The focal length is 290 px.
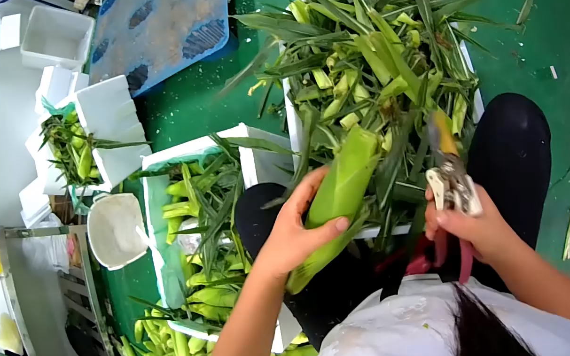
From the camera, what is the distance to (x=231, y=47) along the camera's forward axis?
1.125 meters

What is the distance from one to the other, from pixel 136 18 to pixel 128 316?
6.073 ft

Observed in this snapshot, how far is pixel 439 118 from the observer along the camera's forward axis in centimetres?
27.5

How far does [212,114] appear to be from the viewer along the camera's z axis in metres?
1.173

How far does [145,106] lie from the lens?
1413mm

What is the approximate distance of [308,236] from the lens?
338 mm

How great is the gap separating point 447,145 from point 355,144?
0.102m

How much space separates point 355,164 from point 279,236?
0.135 meters

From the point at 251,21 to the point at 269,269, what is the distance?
58.7 centimetres

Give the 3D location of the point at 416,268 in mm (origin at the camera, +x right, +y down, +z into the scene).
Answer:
(299, 210, 589)

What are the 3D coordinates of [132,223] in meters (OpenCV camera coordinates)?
(-0.854, 0.263, 1.448)

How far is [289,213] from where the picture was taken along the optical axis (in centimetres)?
36.3

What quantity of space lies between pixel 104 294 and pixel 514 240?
7.503 feet

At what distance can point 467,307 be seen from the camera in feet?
0.633

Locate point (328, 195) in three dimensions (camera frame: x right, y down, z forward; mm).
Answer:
(50, 20, 332)

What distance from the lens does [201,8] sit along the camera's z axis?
1.024 meters

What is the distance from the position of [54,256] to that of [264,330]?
2048 mm

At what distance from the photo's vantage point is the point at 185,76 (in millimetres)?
1256
